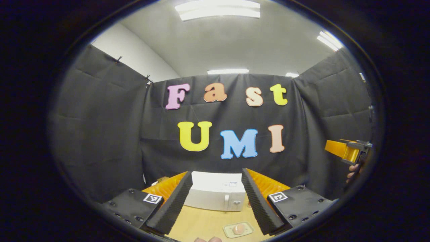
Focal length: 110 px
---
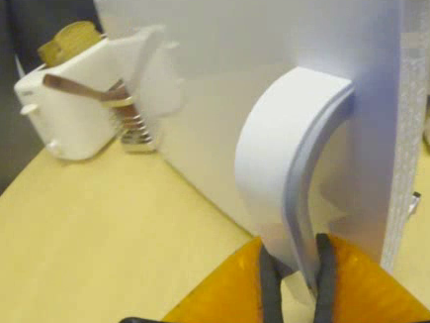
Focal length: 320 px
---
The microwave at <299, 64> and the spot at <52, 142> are 0.503 metres apart.
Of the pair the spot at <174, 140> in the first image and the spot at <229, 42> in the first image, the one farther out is the spot at <229, 42> in the first image.
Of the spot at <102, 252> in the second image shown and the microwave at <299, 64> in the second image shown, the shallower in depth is the microwave at <299, 64> in the second image shown.
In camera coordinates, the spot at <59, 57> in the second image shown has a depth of 0.482 metres.
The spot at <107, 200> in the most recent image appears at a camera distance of 0.421 metres.
